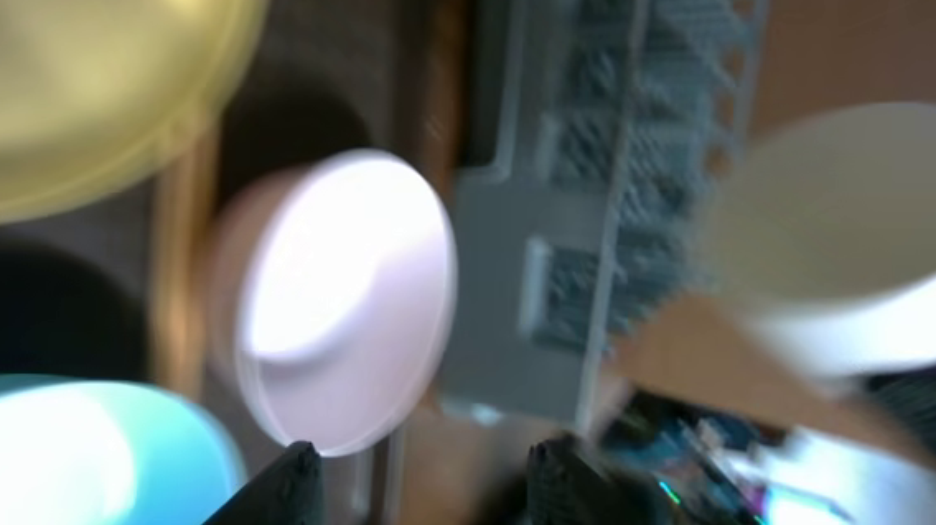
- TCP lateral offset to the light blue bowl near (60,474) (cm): 12 left
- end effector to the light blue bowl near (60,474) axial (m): 0.06
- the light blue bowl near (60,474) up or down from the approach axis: down
